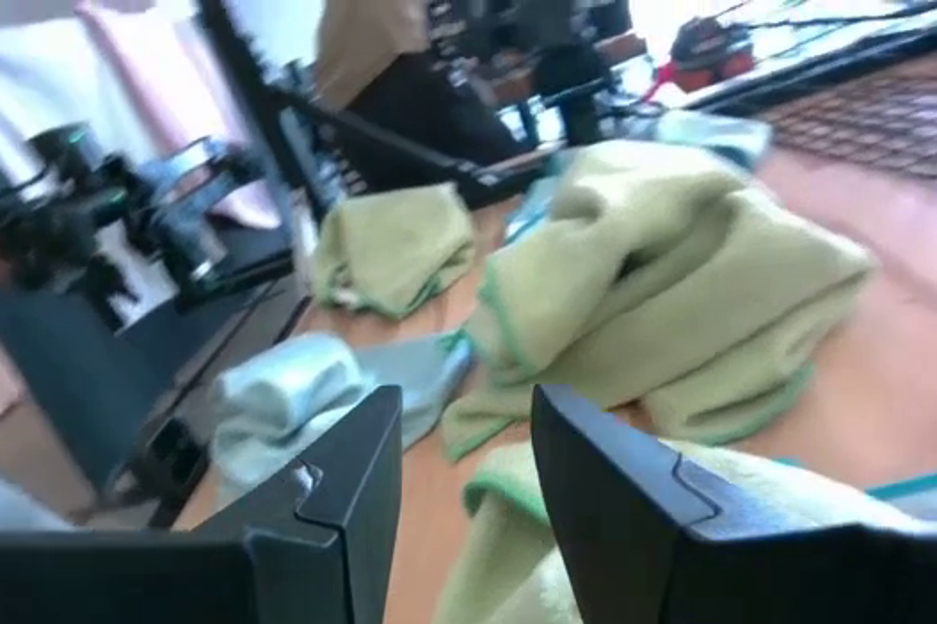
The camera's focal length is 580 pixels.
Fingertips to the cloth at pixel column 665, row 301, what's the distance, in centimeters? 20.9
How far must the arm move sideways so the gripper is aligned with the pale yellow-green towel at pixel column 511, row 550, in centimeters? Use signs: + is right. 1.9
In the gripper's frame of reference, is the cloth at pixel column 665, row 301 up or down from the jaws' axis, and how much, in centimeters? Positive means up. -3.8
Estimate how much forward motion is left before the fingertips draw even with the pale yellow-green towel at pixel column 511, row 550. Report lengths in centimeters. 6.6
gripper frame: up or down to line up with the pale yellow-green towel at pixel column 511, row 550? down
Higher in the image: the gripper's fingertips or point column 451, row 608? the gripper's fingertips
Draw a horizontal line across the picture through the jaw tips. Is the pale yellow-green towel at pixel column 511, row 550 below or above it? below
